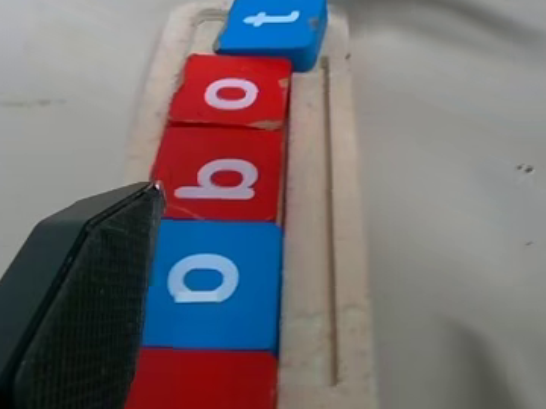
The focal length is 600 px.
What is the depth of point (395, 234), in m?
0.146
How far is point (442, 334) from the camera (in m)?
0.127
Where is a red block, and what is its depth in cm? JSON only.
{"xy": [225, 90], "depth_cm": 16.7}
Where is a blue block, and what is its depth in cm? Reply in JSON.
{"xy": [269, 24], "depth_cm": 18.5}
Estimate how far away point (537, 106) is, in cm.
18.3
